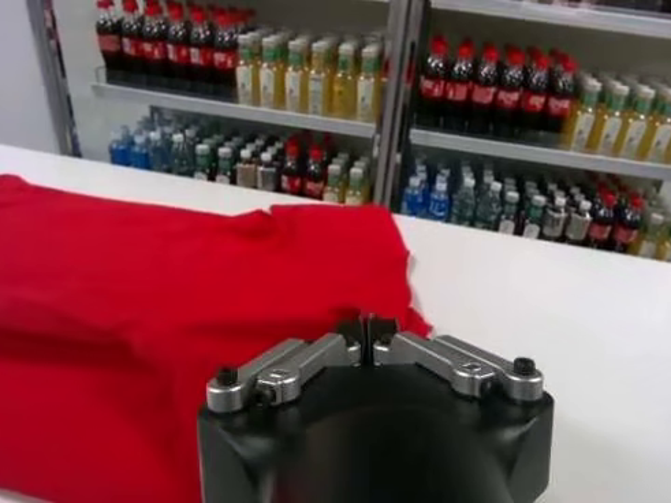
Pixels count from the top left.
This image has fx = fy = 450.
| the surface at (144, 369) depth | 0.314 metres |
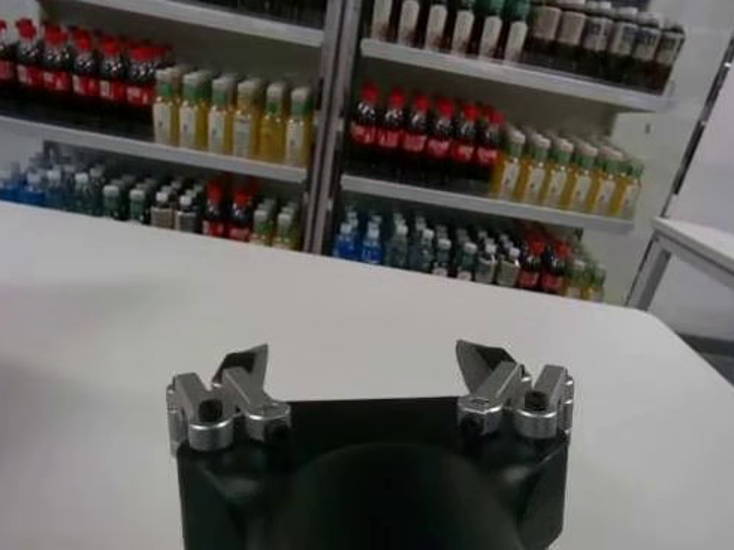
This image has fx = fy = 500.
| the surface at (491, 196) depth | 1.439 metres |
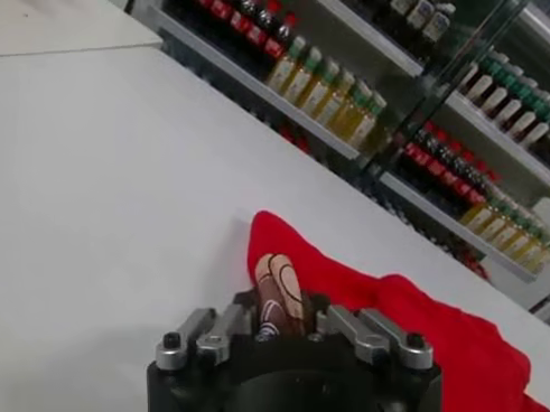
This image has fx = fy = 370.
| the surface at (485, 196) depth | 1.497 metres |
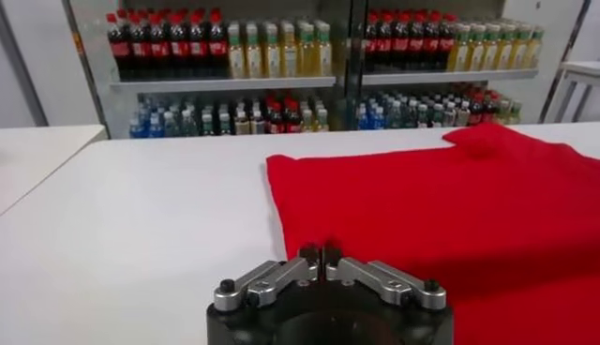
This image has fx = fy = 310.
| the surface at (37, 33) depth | 1.594 metres |
